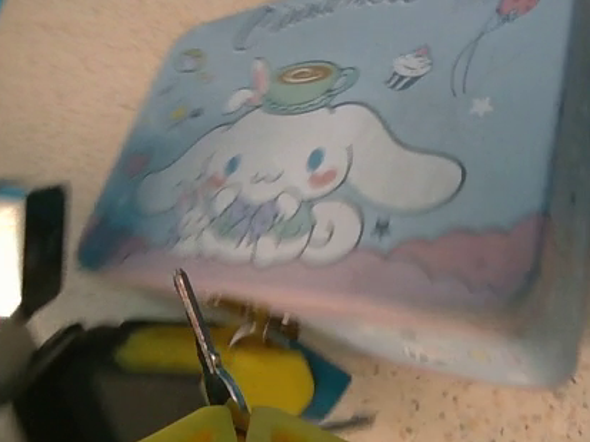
> Please determine whether the spot at pixel (483, 417) is closer to the camera than the spot at pixel (499, 56). Yes or no?
no
> distance from camera to the spot at pixel (157, 94) in metres?
about 0.247m
> I want to know how far the tin near (347, 168) is from the camera. I need it in metres.
about 0.161m
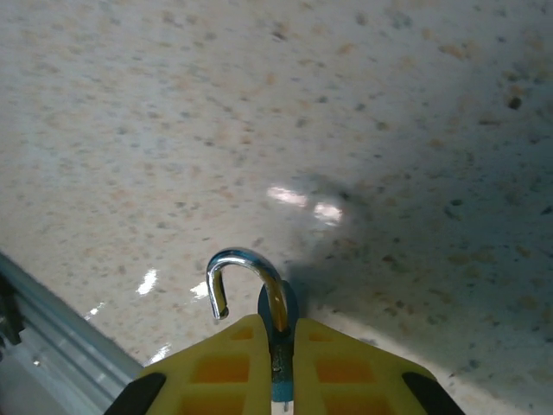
> Please determine whether the spot at pixel (224, 187) is closer to the camera than the padlock near (251, 259). Yes or no?
no
> distance from camera to the spot at pixel (289, 355) in metres?
about 0.092m
> I want to know how far the spot at pixel (1, 188) is from the camera. I need it in metres.
about 0.221m
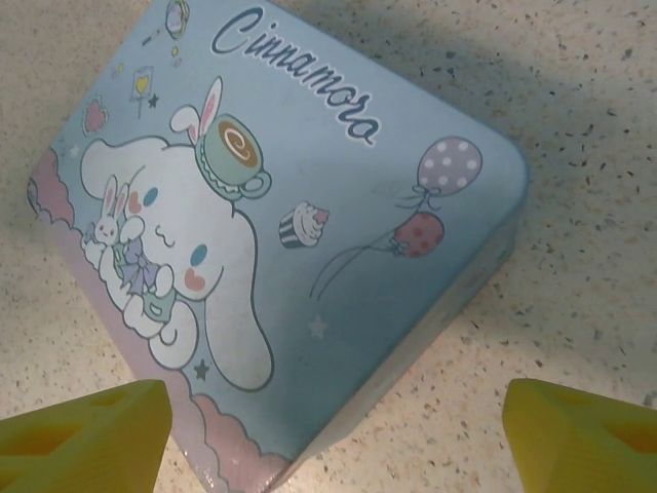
> Please determine whether the pale blue tin near (288, 236) is closer to the camera than the spot at pixel (500, 209). Yes or no?
no
> distance from camera to the spot at pixel (278, 340) in metres?
about 0.115m
> I want to know how far the spot at pixel (58, 422) is from the camera. I need it in metres.
about 0.072m
